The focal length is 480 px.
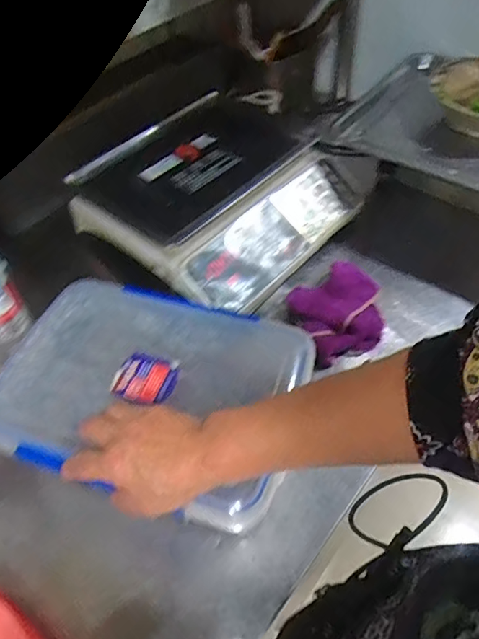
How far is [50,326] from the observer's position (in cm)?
54.3

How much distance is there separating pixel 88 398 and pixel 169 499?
6.43 inches

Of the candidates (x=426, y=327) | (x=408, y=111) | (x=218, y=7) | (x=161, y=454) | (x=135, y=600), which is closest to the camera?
(x=161, y=454)

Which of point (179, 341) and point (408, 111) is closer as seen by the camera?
point (179, 341)

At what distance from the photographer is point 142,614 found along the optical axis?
0.47 metres

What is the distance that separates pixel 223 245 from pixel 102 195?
0.19m

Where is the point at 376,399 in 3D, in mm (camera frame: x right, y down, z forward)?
(88, 51, 312)

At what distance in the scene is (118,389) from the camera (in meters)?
0.49

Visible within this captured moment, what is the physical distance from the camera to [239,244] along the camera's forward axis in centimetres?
68.2

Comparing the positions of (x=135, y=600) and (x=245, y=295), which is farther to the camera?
(x=245, y=295)

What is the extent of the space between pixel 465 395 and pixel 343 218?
494 millimetres

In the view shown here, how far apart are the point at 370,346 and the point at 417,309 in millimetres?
105

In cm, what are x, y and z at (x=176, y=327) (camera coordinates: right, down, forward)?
(-6.9, 0.9, 52.8)

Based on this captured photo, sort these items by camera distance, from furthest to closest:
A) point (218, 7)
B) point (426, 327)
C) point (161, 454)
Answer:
point (218, 7) → point (426, 327) → point (161, 454)

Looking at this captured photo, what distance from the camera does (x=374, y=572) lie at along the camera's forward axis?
1.452 ft

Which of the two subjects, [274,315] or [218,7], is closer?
[274,315]

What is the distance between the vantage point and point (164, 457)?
1.212ft

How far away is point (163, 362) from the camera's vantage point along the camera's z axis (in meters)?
0.51

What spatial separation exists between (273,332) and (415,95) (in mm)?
484

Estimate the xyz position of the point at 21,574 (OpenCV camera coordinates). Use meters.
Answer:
(-0.220, 0.257, 0.489)

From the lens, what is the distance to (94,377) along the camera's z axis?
50.3 centimetres

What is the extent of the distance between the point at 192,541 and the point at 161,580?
4.7 centimetres

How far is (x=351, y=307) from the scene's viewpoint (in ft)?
2.15
